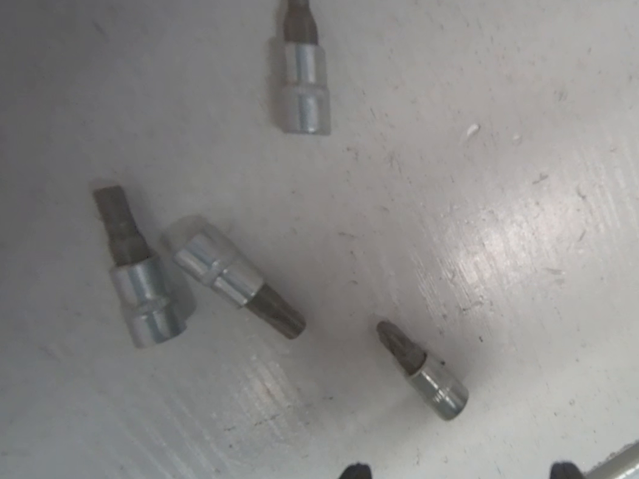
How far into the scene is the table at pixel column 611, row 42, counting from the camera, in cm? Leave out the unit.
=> 9.2
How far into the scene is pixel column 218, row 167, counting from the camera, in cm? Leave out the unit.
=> 10.7
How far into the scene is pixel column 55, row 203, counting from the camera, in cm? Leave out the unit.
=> 11.1
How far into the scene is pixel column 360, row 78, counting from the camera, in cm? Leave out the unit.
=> 9.9
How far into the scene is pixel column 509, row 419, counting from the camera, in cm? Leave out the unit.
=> 12.0
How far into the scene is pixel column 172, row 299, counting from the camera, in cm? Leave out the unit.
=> 11.3
